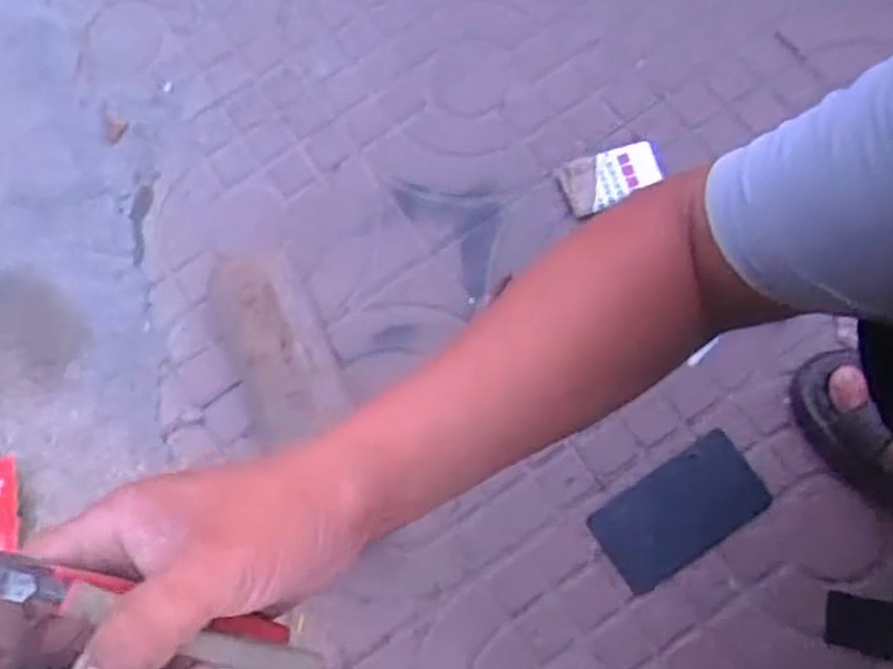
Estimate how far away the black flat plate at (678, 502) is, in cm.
77.9
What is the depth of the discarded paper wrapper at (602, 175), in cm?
87.3
